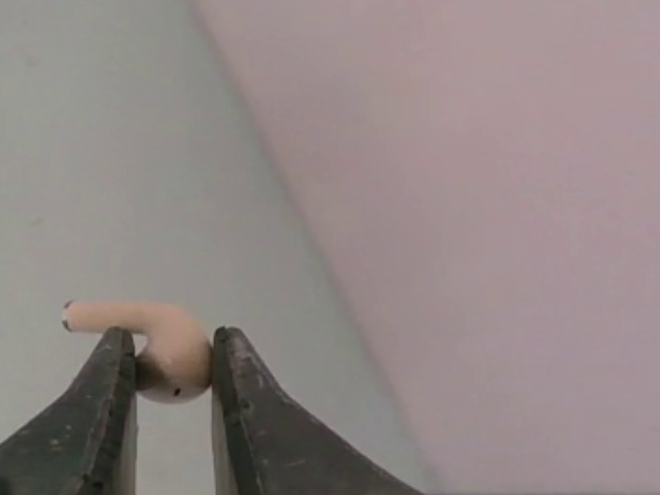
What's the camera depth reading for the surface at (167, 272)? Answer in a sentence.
I'd estimate 0.596 m.

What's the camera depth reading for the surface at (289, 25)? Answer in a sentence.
I'd estimate 0.654 m.

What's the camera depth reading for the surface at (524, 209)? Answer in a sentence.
I'd estimate 0.631 m.

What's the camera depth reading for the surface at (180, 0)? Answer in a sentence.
I'd estimate 0.664 m.

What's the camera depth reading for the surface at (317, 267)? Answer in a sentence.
I'd estimate 0.728 m.

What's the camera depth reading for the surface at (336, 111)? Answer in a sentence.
I'd estimate 0.671 m.

